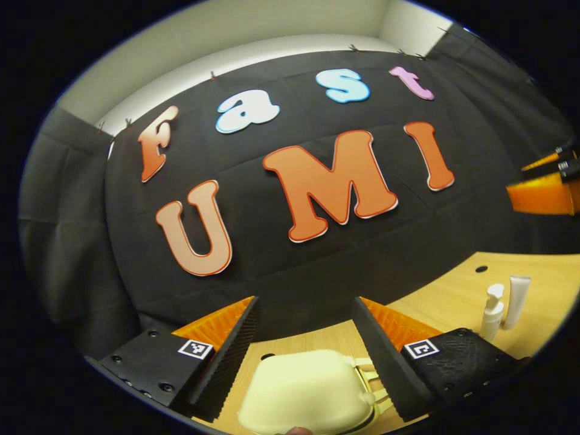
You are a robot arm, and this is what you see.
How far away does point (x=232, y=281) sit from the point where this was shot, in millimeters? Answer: 541 millimeters.
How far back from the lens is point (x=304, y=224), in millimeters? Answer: 516 millimeters.
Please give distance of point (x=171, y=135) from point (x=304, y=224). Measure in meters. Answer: 0.613 meters.
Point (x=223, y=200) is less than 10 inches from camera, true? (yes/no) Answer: No.
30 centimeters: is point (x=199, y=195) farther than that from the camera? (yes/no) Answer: Yes.
